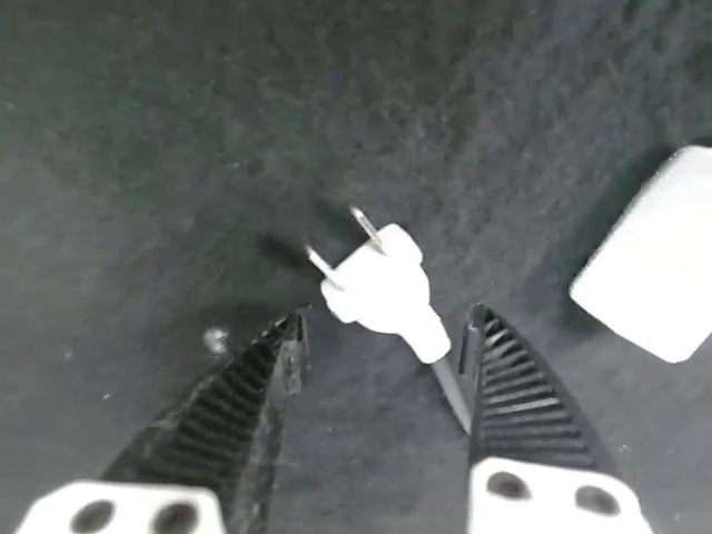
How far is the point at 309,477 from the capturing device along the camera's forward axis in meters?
0.160

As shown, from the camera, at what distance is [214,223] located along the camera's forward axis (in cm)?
11.1

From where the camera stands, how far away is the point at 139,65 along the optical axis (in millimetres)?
92

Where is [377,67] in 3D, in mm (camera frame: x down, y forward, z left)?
(-39, 104, -6)

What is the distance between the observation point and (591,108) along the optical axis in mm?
122

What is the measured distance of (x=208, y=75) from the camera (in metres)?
0.096

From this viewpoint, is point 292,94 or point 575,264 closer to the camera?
point 292,94

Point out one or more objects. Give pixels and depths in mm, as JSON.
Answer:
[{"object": "white two-prong plug", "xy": [373, 283], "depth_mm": 120}]

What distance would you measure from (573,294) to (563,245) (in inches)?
0.57

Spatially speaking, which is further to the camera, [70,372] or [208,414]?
[70,372]

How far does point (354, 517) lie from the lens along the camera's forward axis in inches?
6.96

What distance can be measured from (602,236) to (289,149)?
0.304 ft

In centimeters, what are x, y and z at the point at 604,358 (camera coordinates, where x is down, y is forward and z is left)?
(3.4, 17.1, -8.6)

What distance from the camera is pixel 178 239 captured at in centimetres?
11.1

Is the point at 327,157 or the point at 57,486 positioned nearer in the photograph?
the point at 327,157

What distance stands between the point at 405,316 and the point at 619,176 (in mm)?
68

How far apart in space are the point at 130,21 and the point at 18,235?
1.88 inches

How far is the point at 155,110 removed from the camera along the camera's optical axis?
0.318 feet
